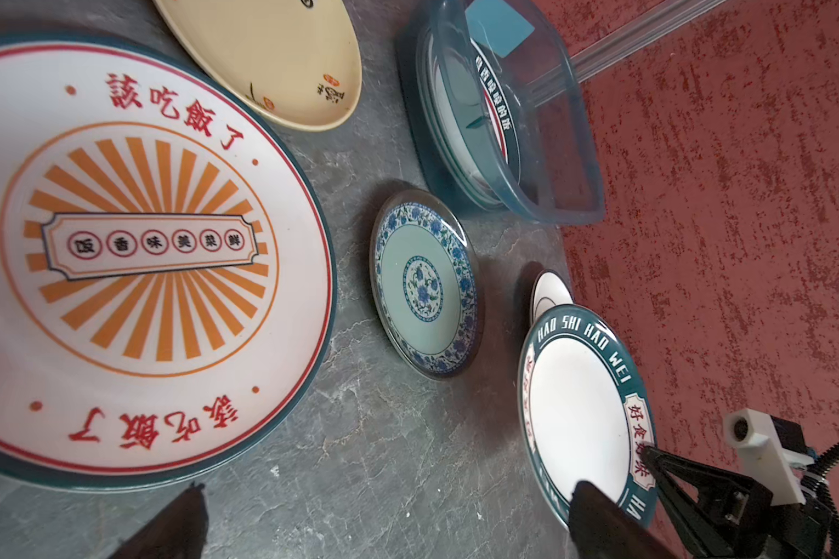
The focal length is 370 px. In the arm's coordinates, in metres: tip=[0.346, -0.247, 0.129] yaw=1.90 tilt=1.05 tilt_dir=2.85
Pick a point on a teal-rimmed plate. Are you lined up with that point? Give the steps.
Teal-rimmed plate: pixel (580, 388)
Going straight down, the gripper lands at: (216, 474)
Gap right in the picture ≈ 0.296 m
Gap up in the picture ≈ 0.047 m
Picture right, in the arm's axes = (cos(yaw), sin(yaw)) = (cos(1.90), sin(1.90)) = (-0.323, 0.946)
Picture up, in the arm's axes = (-sin(yaw), cos(yaw)) = (-0.946, -0.323)
Move = gap right · picture right + gap up · picture up = 0.296 · (-0.323, 0.946) + 0.047 · (-0.946, -0.323) = (-0.140, 0.265) m
Goal = tip + move = (0.346, -0.247) + (-0.140, 0.265) = (0.206, 0.018) m
Length of the move = √((-0.140)² + 0.265²) = 0.300 m
Lined up (within 0.02 m)? 0.300 ≥ 0.02, so no
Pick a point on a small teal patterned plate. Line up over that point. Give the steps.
Small teal patterned plate: pixel (423, 262)
Going straight down, the gripper lands at: (216, 474)
Gap right in the picture ≈ 0.165 m
Gap up in the picture ≈ 0.146 m
Picture right, in the arm's axes = (cos(yaw), sin(yaw)) = (cos(1.90), sin(1.90)) = (-0.323, 0.946)
Picture up, in the arm's axes = (-sin(yaw), cos(yaw)) = (-0.946, -0.323)
Move = gap right · picture right + gap up · picture up = 0.165 · (-0.323, 0.946) + 0.146 · (-0.946, -0.323) = (-0.191, 0.109) m
Goal = tip + move = (0.346, -0.247) + (-0.191, 0.109) = (0.155, -0.138) m
Length of the move = √((-0.191)² + 0.109²) = 0.220 m
Lined up to begin with (within 0.02 m)? 0.220 ≥ 0.02, so no
